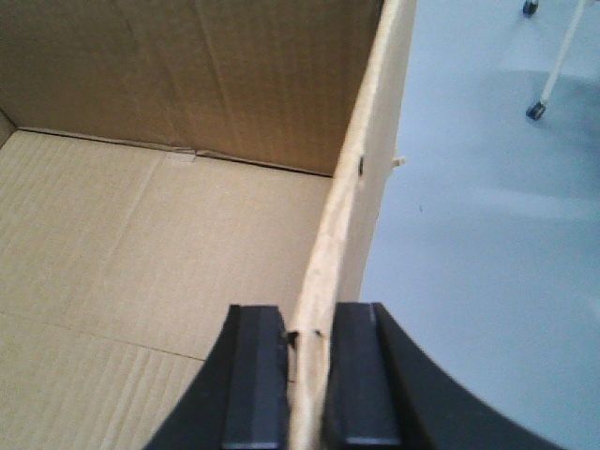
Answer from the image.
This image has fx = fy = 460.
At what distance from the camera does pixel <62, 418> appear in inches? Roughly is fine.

The camera is separated from pixel <62, 418> by 11 inches.

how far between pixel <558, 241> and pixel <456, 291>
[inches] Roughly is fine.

Pixel <558, 241> and pixel <456, 291> are 10 inches apart.

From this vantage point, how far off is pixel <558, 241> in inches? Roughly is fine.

Along the camera's viewing axis, pixel <558, 241> is 42 inches out.

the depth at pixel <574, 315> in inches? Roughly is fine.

Seen from the camera, pixel <574, 315> lies at a depth of 40 inches.

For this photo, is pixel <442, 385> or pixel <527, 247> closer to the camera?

Of pixel <442, 385> and pixel <527, 247>, the lower depth value goes to pixel <442, 385>.

